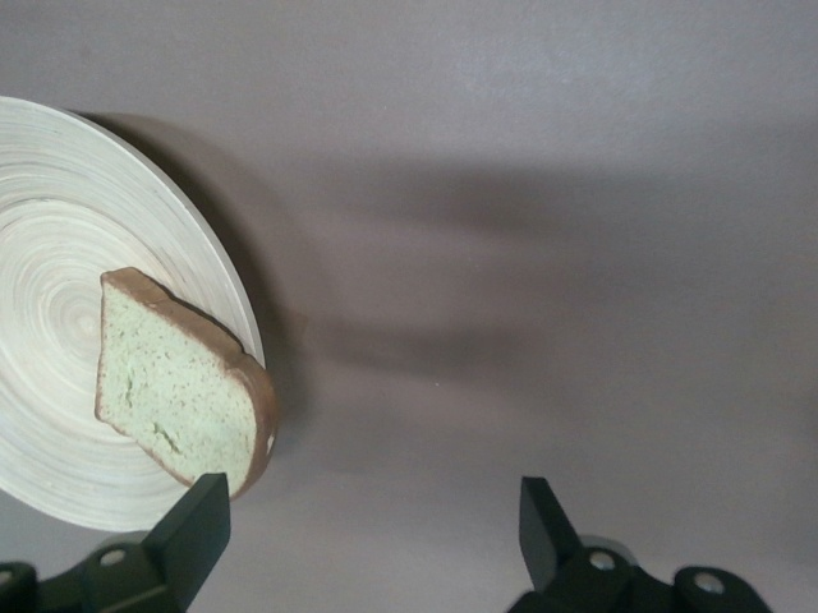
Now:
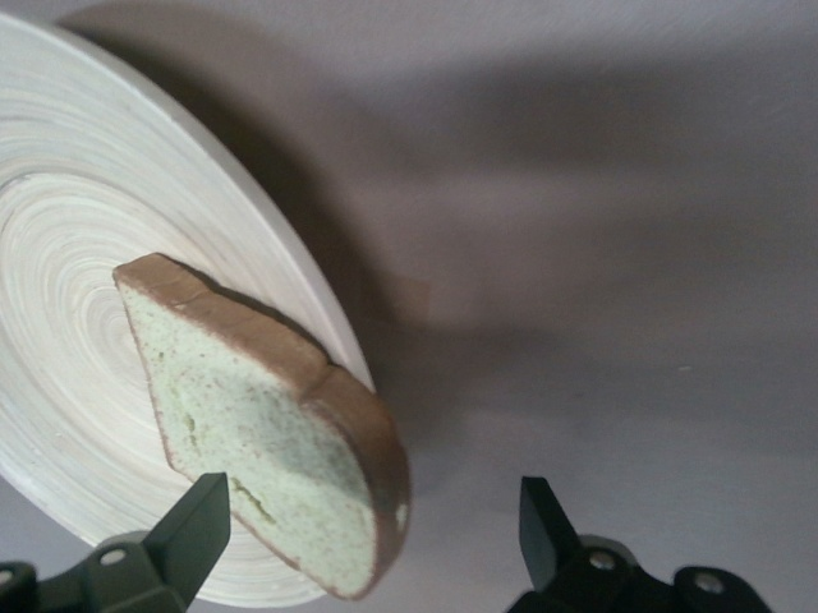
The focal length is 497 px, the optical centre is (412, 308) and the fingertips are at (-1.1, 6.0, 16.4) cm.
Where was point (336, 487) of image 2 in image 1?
[235, 421]
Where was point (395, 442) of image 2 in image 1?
[274, 400]
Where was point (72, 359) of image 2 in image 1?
[23, 328]
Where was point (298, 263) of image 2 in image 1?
[237, 295]
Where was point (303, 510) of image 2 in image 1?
[207, 440]
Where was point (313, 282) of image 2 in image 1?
[244, 306]
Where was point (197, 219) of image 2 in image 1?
[174, 255]
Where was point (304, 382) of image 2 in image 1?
[229, 359]
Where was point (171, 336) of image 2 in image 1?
[138, 322]
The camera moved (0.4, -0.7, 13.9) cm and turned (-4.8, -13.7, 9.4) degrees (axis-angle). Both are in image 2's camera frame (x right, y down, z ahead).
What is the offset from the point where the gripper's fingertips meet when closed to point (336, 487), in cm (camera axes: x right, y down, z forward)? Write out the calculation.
In image 1: (235, 421)
Lens distortion: small
Corrected for the turn = (235, 421) rotated by (4.8, 13.7, -9.4) degrees = (378, 390)
Disparity in y = 390 - 487 = -97 px
Pixels from centre = 390 - 308 = 82 px
Depth = (focal length * move down - pixels from centre * move ahead) / disparity = (497 * (-0.7) - 82 * 13.9) / (-97) = (-347.9 - 1139.8) / (-97) = -1487.7 / (-97) = 15.3 cm
Right of the camera = (x - centre x) * depth / focal length = (336 - 412) * 15.3 / 497 = -2.3 cm
Down from the camera = (y - centre y) * depth / focal length = (487 - 308) * 15.3 / 497 = 5.5 cm
From the fingertips = (right, down, depth) - fingertips = (-2.3, 5.5, 15.3) - (-1.1, 6.0, 16.4) = (-1.2, -0.5, -1.1) cm
Would closing now pinch that exact spot? yes
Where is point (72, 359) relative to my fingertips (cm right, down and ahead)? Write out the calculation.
In image 1: (23, 328)
Lens distortion: small
Corrected for the turn = (23, 328) rotated by (4.8, 13.7, -9.4) degrees = (192, 332)
Disparity in x = 192 - 72 = 120 px
Pixels from centre = 192 - 412 = -220 px
Depth = (focal length * move right - pixels from centre * move ahead) / disparity = (497 * 0.4 - (-220) * 13.9) / 120 = (198.8 - (-3058)) / 120 = 3256.8 / 120 = 27.1 cm
Right of the camera ~ -18.8 cm
Down from the camera ~ 2.8 cm
From the fingertips = (right, down, depth) - fingertips = (-18.8, 2.8, 27.1) - (-1.1, 6.0, 16.4) = (-17.7, -3.2, 10.7) cm
Would closing now pinch that exact spot? no
